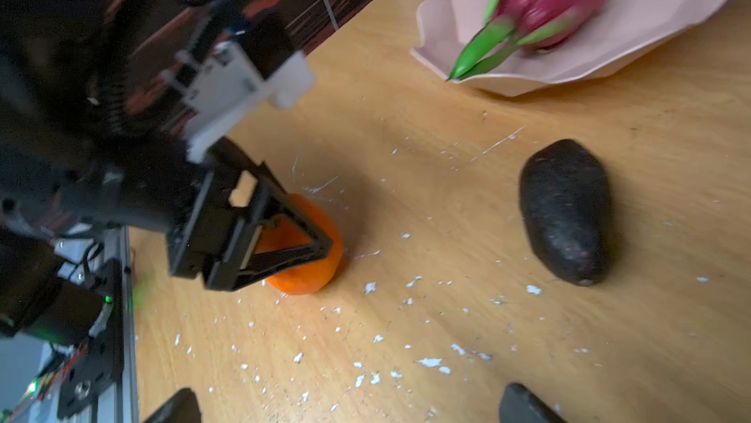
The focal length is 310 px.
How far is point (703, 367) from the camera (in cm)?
15.5
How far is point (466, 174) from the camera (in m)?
0.284
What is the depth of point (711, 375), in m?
0.153
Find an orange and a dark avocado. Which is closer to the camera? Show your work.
Orange: at (301, 280), depth ~ 24.5 cm
Dark avocado: at (563, 184), depth ~ 19.4 cm
Depths: 19.4 < 24.5
Answer: dark avocado
